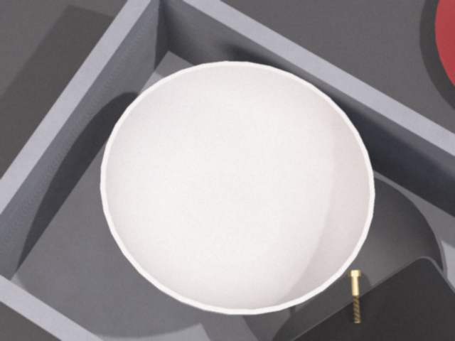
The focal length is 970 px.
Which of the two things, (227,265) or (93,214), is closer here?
(227,265)

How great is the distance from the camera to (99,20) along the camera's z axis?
0.825 metres

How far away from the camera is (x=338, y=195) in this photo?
0.701m

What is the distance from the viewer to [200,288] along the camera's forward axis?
67.7 centimetres

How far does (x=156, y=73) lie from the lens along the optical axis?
2.652 feet

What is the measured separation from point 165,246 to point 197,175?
6.4 cm

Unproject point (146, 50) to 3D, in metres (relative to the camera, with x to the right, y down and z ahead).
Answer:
(-0.063, -0.094, 0.755)

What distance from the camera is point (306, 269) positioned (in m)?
0.683

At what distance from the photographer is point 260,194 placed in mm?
727

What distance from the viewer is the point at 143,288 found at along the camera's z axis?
759 mm

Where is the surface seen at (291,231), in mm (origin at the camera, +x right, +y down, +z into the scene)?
(47, 45, 714)

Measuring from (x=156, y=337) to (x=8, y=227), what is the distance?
0.148 meters

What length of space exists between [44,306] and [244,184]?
18.0cm

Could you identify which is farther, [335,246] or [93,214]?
[93,214]

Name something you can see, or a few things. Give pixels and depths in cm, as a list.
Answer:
- bolt (355, 292): 67.9 cm

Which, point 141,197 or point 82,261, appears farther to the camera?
point 82,261

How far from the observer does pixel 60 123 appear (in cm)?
67.3

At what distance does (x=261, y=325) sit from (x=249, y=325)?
1.7 centimetres
